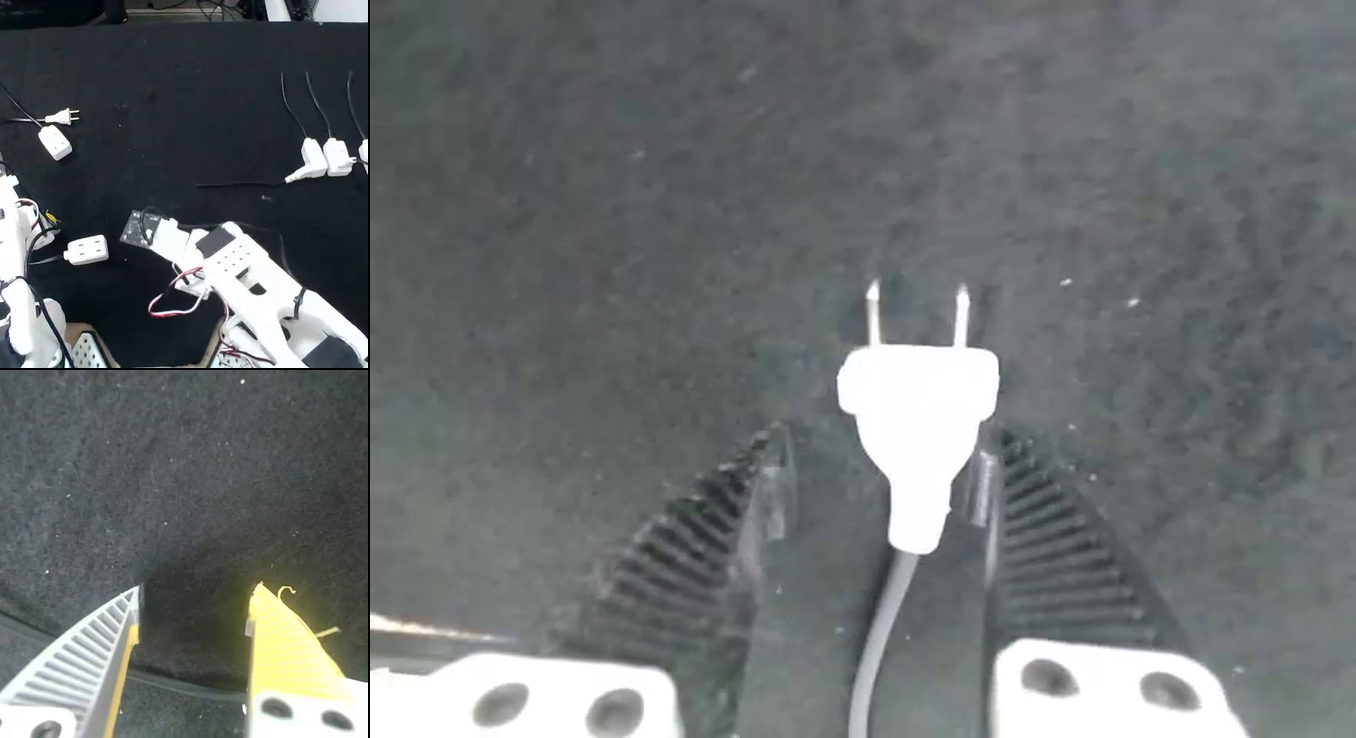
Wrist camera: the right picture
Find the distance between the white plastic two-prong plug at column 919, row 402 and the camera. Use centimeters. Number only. 11.2
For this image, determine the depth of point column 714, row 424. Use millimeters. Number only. 121
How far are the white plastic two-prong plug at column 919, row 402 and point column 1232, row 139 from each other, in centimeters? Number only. 6.0
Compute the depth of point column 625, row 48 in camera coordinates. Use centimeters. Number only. 9.7
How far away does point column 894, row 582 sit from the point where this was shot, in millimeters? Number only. 134
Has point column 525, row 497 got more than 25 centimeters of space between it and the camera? Nope
